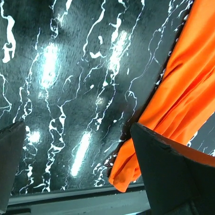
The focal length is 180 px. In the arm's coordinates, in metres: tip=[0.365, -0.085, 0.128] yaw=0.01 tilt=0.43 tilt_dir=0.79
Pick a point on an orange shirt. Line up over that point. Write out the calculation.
Orange shirt: pixel (194, 82)
Going straight down, the gripper lands at: (52, 71)
Offset right in the image ≈ 0.233 m
Offset up in the image ≈ -0.037 m
Image right, in the arm's axes = (cos(yaw), sin(yaw)) = (cos(0.01), sin(0.01)) = (1.000, 0.010)
Image up, in the arm's axes = (-sin(yaw), cos(yaw)) = (-0.010, 1.000)
Move = offset right × image right + offset up × image up = 0.233 × (1.000, 0.010) + (-0.037) × (-0.010, 1.000) = (0.233, -0.035) m
Target = tip + move = (0.365, -0.085) + (0.233, -0.035) = (0.598, -0.120) m
Length of the move = √(0.233² + (-0.035)²) = 0.236 m
Lined up before the move (within 0.02 m)? 0.236 ≥ 0.02, so no
